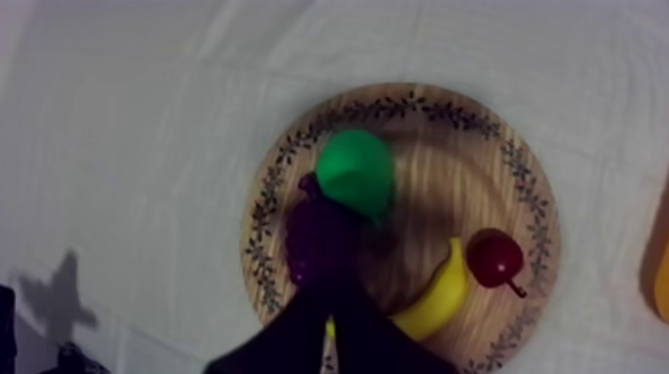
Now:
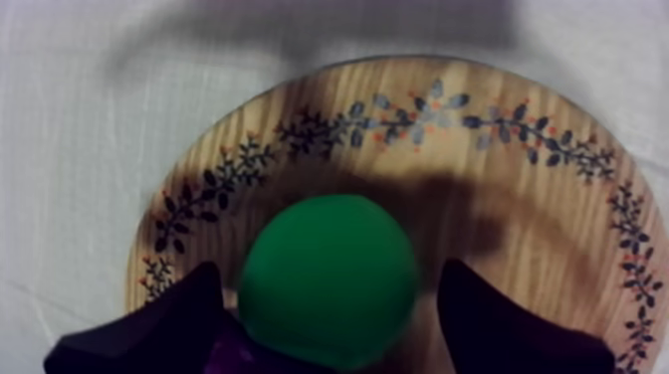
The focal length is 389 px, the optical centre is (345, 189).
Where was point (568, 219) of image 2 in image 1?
[478, 157]
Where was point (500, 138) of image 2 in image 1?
[439, 116]
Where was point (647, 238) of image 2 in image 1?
[529, 171]
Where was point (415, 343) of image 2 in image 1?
[400, 223]
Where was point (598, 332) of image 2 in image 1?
[509, 230]
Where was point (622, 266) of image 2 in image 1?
[516, 187]
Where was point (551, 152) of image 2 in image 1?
[465, 123]
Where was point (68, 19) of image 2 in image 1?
[240, 51]
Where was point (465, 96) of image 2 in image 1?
[423, 98]
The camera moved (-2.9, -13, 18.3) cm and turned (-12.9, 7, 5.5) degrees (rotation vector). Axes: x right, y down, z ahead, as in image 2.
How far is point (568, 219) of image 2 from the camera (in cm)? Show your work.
Match in image 1: (478, 157)
Lens distortion: too large to triangulate
Estimated depth: about 15.6 cm
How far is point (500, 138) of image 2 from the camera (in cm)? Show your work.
Match in image 1: (439, 116)
Lens distortion: too large to triangulate
Estimated depth: about 15.0 cm
